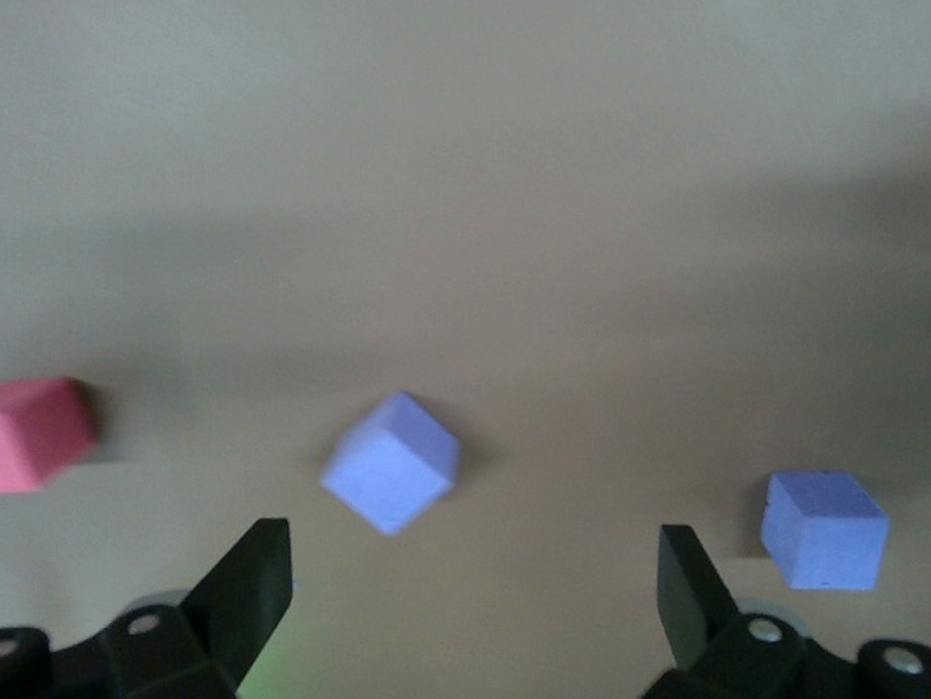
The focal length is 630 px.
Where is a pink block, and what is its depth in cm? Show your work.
Location: (42, 420)
Edges: (44, 380), (44, 483)
Apparent span = 483 − 380 = 103 px
Real span ≈ 7.2 cm
Distance = focal length × real span / apparent span = 630 × 7.2 / 103 = 44.0 cm
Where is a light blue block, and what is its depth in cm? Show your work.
Location: (392, 464)
Edges: (352, 507), (437, 423)
Apparent span = √((437 − 352)² + (507 − 423)²) = 120 px
Real span ≈ 8.1 cm
Distance = focal length × real span / apparent span = 630 × 8.1 / 120 = 42.5 cm
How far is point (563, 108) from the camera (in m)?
0.392
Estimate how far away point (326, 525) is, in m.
0.496
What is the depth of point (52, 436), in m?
0.437
